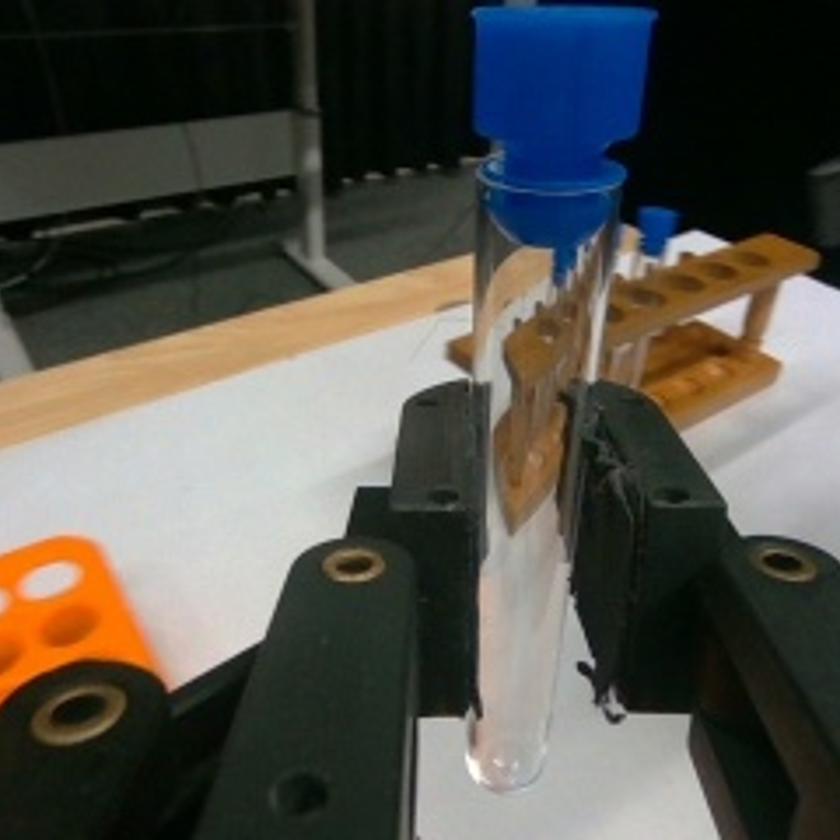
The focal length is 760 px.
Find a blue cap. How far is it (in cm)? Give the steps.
Position in the image: (561, 54)
Opposite edges: (474, 96), (642, 96)
Size in pixels = 642 − 474 = 168 px
True size ≈ 1.3 cm
Distance from the camera = focal length × true size ÷ size in pixels = 760 × 1.3 ÷ 168 = 5.9 cm
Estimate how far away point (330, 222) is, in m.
2.256
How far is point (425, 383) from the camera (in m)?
0.451
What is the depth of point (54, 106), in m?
1.734
